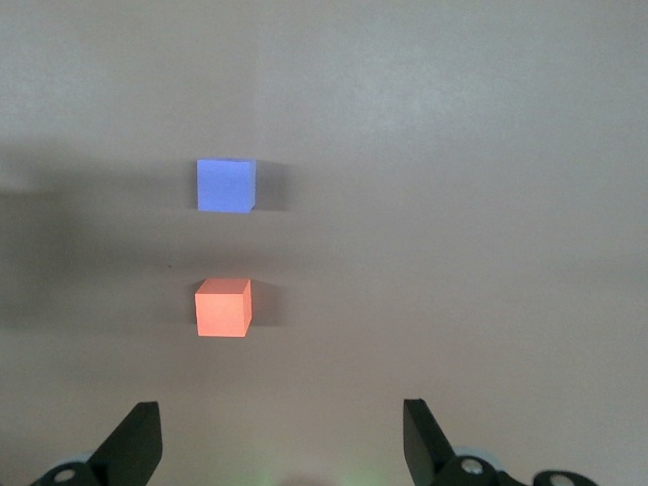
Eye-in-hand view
For someone standing behind the camera and looking the same way, is the purple block located at (x=226, y=185) to their left or right?
left
Would the test x > width / 2 evaluate to true for the purple block located at (x=226, y=185)?
no
